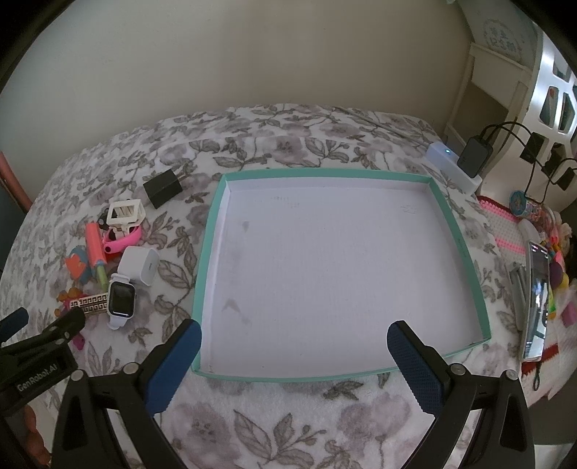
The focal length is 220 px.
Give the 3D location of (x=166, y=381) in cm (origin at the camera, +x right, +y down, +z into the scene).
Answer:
(-4.7, 5.4, 6.2)

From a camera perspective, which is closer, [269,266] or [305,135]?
[269,266]

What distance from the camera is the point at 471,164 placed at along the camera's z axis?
0.875ft

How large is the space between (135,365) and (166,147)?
439 mm

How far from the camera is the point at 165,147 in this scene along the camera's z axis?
38.4 cm

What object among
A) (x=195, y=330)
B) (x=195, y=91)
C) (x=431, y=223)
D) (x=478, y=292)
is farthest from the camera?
(x=195, y=91)

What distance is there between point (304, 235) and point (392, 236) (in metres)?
0.104

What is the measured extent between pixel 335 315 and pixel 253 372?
0.092 metres

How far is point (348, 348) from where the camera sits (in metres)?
0.176

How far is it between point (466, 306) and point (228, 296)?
26.4cm

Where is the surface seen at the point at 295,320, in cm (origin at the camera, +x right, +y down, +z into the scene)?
(0.6, 7.8, 19.4)

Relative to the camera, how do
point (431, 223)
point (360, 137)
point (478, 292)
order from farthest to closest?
point (360, 137) → point (431, 223) → point (478, 292)

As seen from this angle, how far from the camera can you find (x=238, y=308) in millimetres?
202

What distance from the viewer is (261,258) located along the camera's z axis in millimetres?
232

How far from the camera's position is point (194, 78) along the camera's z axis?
430 mm

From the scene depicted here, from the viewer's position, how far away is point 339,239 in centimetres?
24.3

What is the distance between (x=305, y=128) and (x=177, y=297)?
0.351m

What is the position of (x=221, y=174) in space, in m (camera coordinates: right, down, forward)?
(-0.100, -0.090, 0.317)

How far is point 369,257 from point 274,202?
0.132 meters

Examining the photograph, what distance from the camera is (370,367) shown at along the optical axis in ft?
0.540

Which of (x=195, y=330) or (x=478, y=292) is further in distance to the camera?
(x=478, y=292)

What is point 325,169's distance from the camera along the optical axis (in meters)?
0.271

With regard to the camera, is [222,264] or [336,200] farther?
[336,200]
